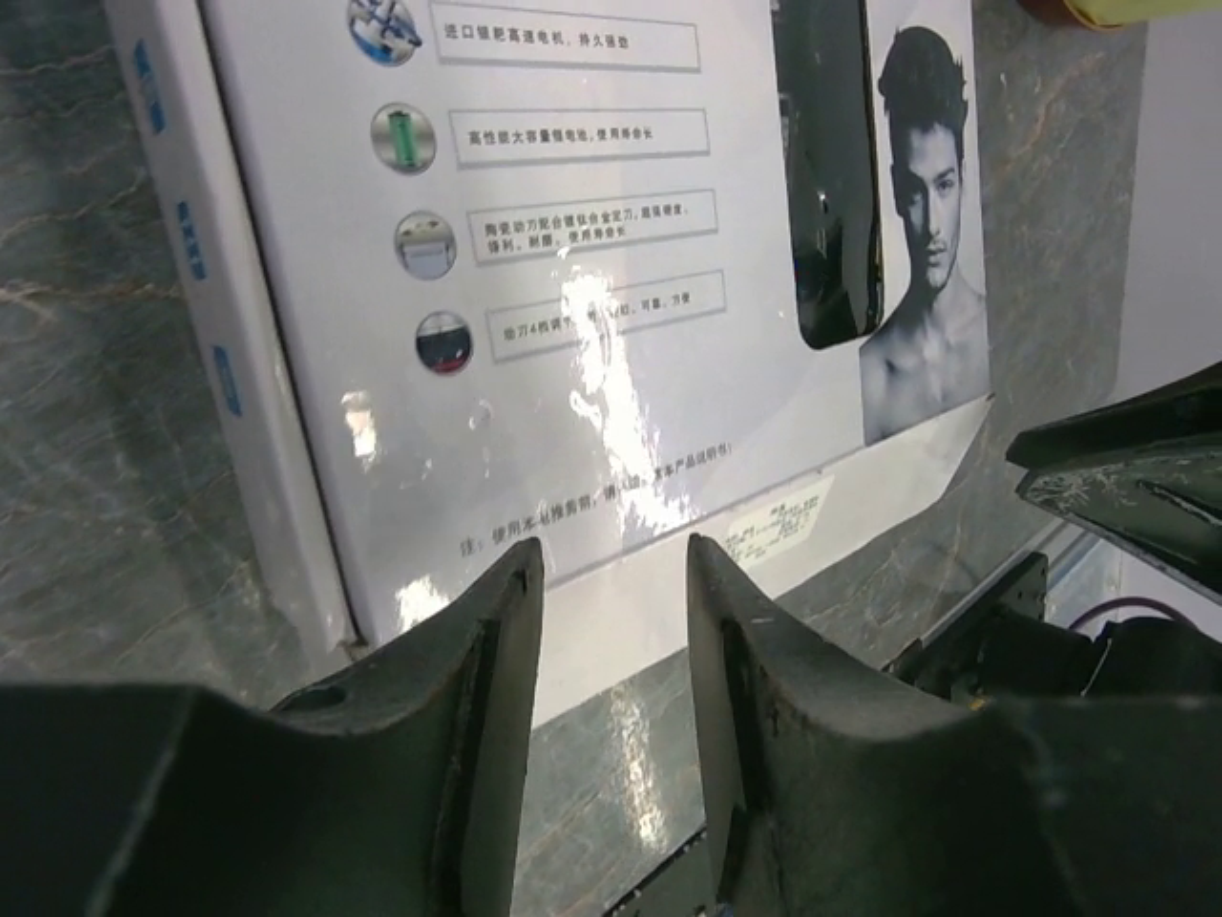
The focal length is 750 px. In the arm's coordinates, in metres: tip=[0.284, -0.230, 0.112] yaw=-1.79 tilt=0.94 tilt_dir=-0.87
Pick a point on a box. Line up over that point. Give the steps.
Box: pixel (485, 249)
Going straight down, the gripper lands at: (526, 523)
Gap right in the image: about -0.007 m
Gap up in the image: about 0.061 m
Image right, in the arm's axes = (cos(yaw), sin(yaw)) = (cos(-1.79), sin(-1.79)) = (-0.217, -0.976)
Image up, in the arm's axes = (-sin(yaw), cos(yaw)) = (0.976, -0.217)
Move = gap right * image right + gap up * image up = -0.007 * (-0.217, -0.976) + 0.061 * (0.976, -0.217) = (0.061, -0.006) m
Target = tip + move = (0.284, -0.230) + (0.061, -0.006) = (0.345, -0.236) m
Distance to move = sqrt(0.061^2 + (-0.006)^2) = 0.061 m
Already lined up (within 0.02 m)? 0.061 >= 0.02, so no
